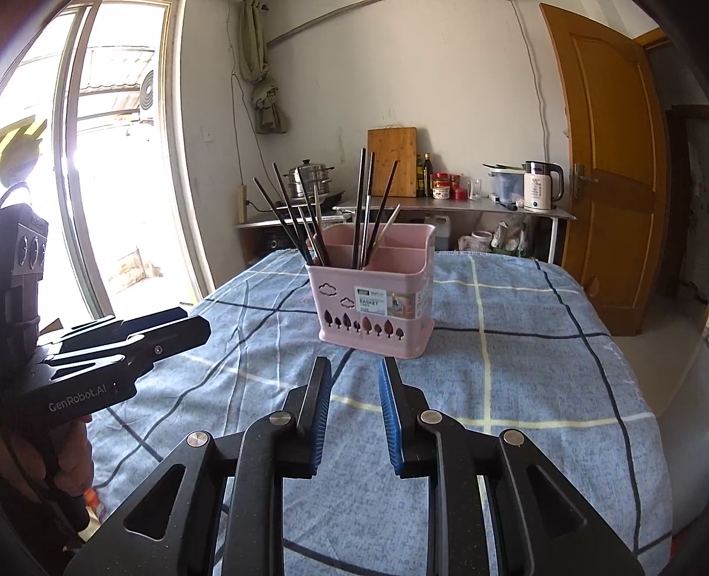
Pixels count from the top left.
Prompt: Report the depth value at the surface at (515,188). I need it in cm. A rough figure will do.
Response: The camera sees the surface at (515,188) at a depth of 116 cm.

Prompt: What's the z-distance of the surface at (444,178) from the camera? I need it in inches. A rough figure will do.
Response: Seen from the camera, the surface at (444,178) lies at a depth of 56 in.

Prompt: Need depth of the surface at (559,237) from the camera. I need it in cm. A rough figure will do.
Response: Seen from the camera, the surface at (559,237) lies at a depth of 108 cm.

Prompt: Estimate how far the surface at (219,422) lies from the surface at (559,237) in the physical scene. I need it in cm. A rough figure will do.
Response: The 3D distance between the surface at (559,237) and the surface at (219,422) comes to 153 cm.

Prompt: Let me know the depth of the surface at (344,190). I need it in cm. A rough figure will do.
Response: Looking through the camera, the surface at (344,190) is about 170 cm away.

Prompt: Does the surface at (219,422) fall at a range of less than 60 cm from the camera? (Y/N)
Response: Y

